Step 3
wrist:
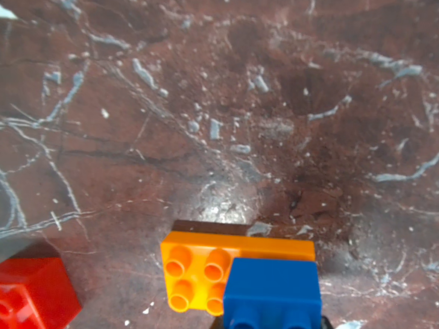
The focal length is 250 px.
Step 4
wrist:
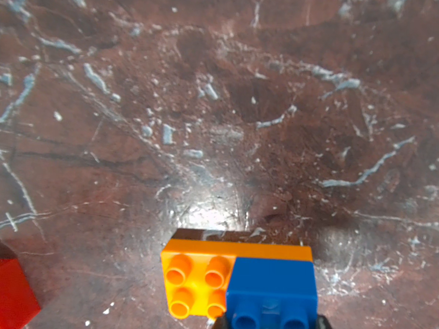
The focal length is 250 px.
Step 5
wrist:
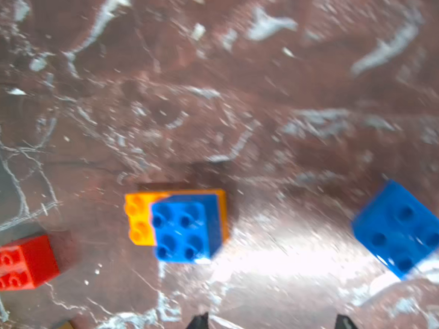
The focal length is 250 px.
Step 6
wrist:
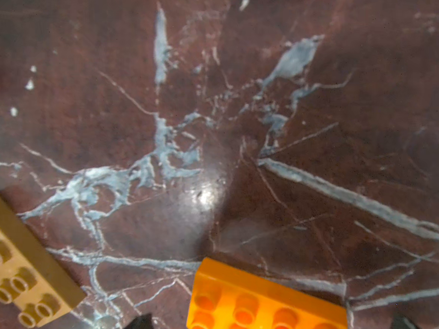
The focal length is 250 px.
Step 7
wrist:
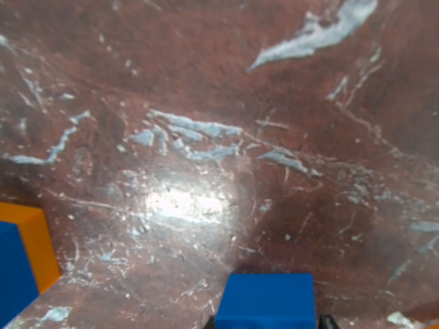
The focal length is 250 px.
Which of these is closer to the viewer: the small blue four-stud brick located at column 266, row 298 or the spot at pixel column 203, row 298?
The small blue four-stud brick located at column 266, row 298.
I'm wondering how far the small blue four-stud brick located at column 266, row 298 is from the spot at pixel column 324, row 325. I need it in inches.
0.9 inches.
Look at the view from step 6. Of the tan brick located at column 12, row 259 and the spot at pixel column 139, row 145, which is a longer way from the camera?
The tan brick located at column 12, row 259.
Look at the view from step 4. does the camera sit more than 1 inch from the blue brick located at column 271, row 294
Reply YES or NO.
YES.
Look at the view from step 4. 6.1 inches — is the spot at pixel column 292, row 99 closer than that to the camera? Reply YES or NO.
YES.
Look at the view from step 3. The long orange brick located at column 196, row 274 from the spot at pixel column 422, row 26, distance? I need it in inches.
4.7 inches.
